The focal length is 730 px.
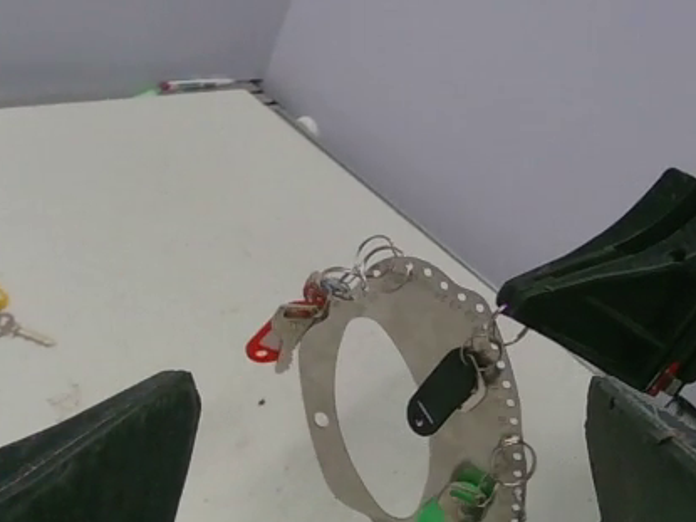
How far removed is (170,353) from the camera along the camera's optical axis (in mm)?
602

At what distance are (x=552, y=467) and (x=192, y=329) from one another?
14.17 inches

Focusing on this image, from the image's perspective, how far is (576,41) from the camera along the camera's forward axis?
0.84 meters

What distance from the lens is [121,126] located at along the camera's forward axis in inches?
33.16

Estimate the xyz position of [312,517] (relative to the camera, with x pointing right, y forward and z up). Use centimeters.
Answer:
(-2.5, 52.7, -18.8)

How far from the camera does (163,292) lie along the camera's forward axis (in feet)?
2.15

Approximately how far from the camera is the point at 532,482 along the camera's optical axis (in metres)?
0.65

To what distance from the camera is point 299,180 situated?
90.6 centimetres

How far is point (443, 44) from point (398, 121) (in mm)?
120

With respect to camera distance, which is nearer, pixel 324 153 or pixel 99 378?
pixel 99 378

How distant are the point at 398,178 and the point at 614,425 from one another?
0.91 meters

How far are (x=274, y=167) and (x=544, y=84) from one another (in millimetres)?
343

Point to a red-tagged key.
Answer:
(265, 343)

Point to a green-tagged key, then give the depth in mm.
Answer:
(440, 519), 333 mm

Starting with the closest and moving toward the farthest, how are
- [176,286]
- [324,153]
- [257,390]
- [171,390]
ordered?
[171,390] < [257,390] < [176,286] < [324,153]

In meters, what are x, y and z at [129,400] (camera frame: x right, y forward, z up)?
(-0.036, 0.125, -0.024)

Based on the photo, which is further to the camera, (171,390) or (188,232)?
(188,232)

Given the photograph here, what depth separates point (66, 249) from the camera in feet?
2.13

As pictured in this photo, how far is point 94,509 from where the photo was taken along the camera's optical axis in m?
0.10
